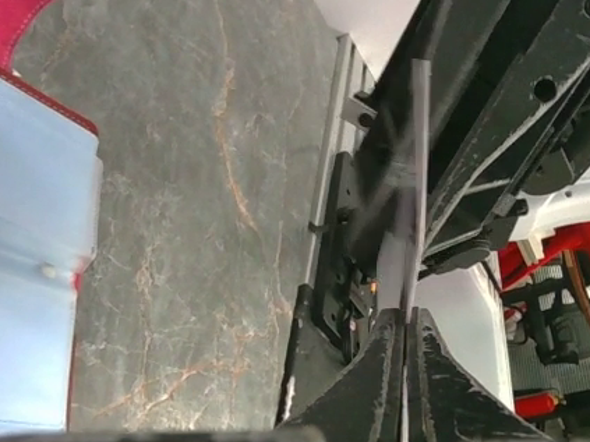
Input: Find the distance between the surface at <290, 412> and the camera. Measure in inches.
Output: Roughly 15.0 in
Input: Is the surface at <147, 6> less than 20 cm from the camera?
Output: No
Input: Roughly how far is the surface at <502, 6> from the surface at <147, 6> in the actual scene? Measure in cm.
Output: Roughly 25.1 cm
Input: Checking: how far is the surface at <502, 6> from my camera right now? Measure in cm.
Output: Roughly 19.3 cm
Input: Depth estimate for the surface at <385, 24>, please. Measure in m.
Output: Roughly 0.704 m
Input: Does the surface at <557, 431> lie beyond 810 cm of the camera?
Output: No
